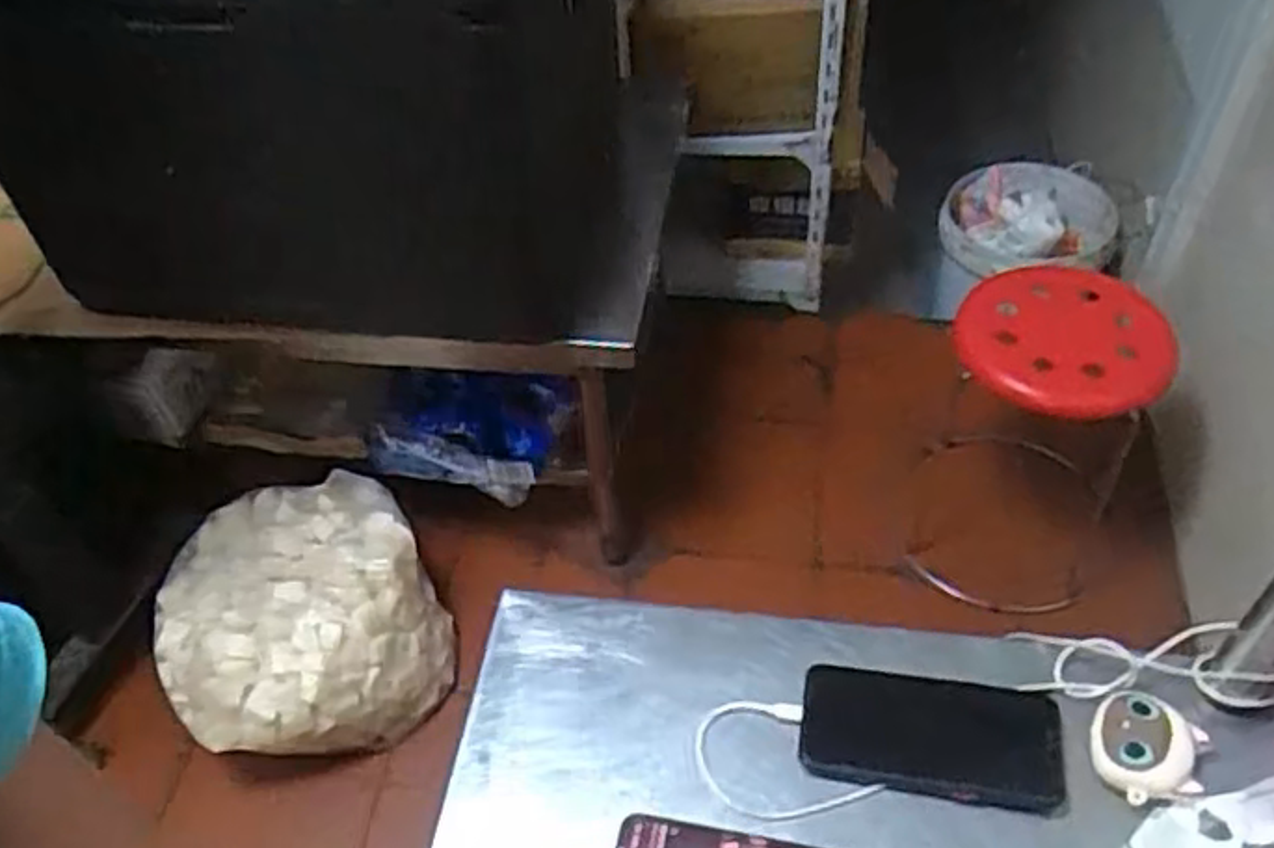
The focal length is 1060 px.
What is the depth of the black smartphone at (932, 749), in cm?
66.6
